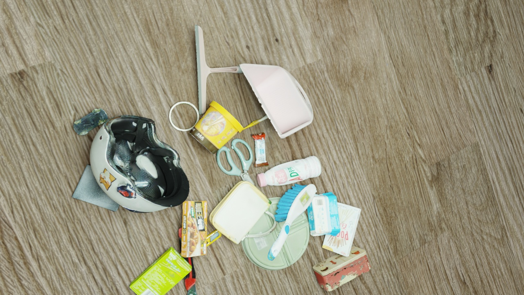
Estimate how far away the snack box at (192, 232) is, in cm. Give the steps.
Edge pixels: (194, 201), (193, 256)
Physical span ≈ 15.7 cm
Span in pixels = √((194 − 193)² + (256 − 201)²) = 55 px
Focal length ≈ 380 px
Depth = focal length × physical span ÷ span in pixels = 380 × 15.7 ÷ 55 = 108.5 cm
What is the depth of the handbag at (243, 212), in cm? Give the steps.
Edge pixels: (258, 189), (220, 232)
Physical span ≈ 17.1 cm
Span in pixels = √((258 − 220)² + (232 − 189)²) = 57 px
Depth = focal length × physical span ÷ span in pixels = 380 × 17.1 ÷ 57 = 114.0 cm
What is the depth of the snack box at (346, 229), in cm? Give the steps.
Edge pixels: (349, 205), (335, 253)
Physical span ≈ 16.1 cm
Span in pixels = √((349 − 335)² + (253 − 205)²) = 50 px
Depth = focal length × physical span ÷ span in pixels = 380 × 16.1 ÷ 50 = 122.4 cm
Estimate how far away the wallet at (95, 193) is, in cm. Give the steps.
Edge pixels: (77, 185), (119, 205)
Physical span ≈ 12.7 cm
Span in pixels = √((119 − 77)² + (205 − 185)²) = 47 px
Depth = focal length × physical span ÷ span in pixels = 380 × 12.7 ÷ 47 = 102.7 cm
